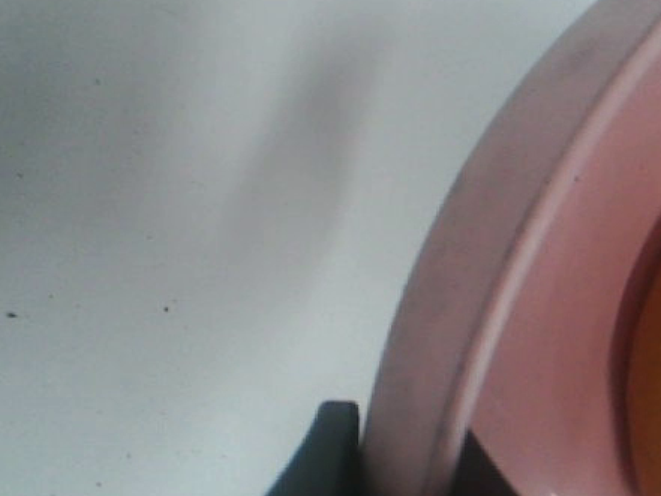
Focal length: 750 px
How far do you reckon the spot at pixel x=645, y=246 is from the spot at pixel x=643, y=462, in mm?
42 mm.
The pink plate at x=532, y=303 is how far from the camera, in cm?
13 cm.
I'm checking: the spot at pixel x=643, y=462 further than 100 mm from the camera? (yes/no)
Yes.
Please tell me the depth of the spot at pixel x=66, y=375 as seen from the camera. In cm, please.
20 cm.
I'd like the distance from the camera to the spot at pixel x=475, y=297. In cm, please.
8 cm.
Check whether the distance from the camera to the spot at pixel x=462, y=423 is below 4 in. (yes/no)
Yes.
